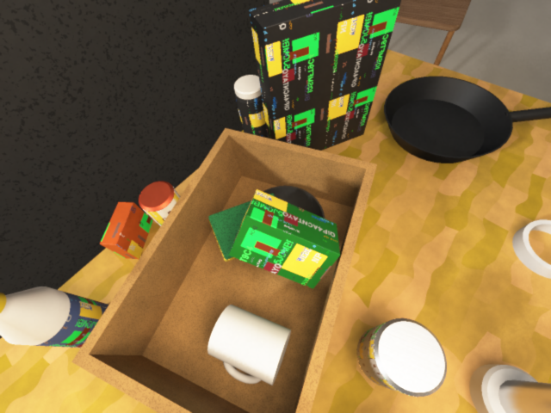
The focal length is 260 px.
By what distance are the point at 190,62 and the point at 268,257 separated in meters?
0.71

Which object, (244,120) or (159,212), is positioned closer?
(159,212)

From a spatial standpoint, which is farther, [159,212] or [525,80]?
[525,80]

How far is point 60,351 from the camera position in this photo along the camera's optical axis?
41.4 centimetres

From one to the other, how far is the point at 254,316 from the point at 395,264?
0.25 m

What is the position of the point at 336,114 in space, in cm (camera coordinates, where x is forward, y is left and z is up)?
(50.0, -11.5, 17.5)

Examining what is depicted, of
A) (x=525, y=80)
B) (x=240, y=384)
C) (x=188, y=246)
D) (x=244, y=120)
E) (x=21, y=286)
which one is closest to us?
(x=240, y=384)

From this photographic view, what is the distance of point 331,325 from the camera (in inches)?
11.53

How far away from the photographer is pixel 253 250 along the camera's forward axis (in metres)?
0.34

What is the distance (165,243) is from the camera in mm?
374

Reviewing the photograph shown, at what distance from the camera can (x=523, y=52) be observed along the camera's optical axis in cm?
192.9

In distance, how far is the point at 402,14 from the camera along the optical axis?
147.1cm

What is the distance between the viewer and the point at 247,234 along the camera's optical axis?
328 mm

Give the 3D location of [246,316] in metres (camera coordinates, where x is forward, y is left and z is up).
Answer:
(0.347, 0.038, -0.144)

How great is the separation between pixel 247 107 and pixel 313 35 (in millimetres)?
179

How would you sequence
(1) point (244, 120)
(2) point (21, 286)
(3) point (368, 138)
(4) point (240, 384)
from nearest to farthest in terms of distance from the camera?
(4) point (240, 384) < (1) point (244, 120) < (3) point (368, 138) < (2) point (21, 286)

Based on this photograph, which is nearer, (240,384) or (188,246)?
(240,384)

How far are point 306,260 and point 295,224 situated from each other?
0.158 feet

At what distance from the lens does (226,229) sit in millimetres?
405

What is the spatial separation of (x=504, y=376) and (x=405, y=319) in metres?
0.16

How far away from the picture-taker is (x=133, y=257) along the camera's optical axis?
1.558ft

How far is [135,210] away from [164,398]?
30.2 centimetres

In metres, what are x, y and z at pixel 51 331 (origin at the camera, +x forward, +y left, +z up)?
(0.310, 0.263, -0.147)
